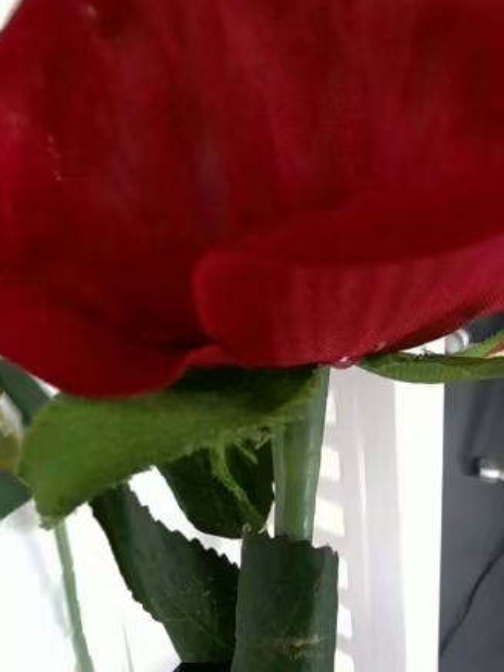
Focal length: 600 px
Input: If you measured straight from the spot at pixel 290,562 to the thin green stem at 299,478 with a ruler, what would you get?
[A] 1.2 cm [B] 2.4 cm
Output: A
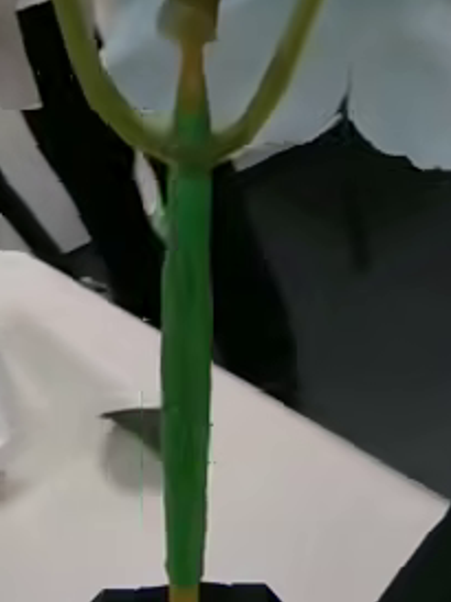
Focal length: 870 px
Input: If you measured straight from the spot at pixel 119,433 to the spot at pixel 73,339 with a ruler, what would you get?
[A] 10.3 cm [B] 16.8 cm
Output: B
